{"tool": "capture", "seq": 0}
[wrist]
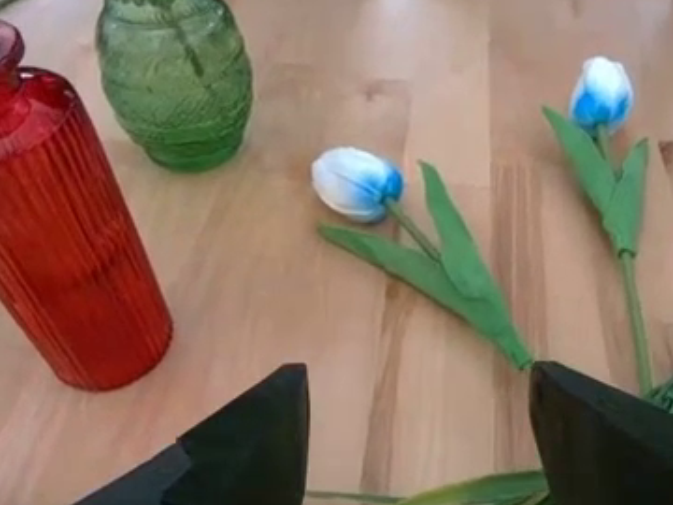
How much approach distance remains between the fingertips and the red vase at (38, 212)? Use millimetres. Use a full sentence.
The approach depth from the fingertips to the red vase at (38, 212) is about 78 mm.

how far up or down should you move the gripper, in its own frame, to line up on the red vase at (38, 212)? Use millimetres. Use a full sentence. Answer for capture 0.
The up/down offset of the red vase at (38, 212) from the tool axis, in the gripper's frame, is 17 mm up.

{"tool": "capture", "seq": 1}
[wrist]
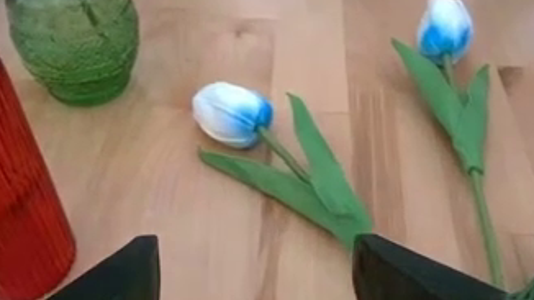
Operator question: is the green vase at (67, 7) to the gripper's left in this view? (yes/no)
Yes.

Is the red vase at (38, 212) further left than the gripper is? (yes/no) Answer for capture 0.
Yes.

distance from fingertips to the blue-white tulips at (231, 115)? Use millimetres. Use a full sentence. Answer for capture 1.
The separation between the fingertips and the blue-white tulips at (231, 115) measures 188 mm.

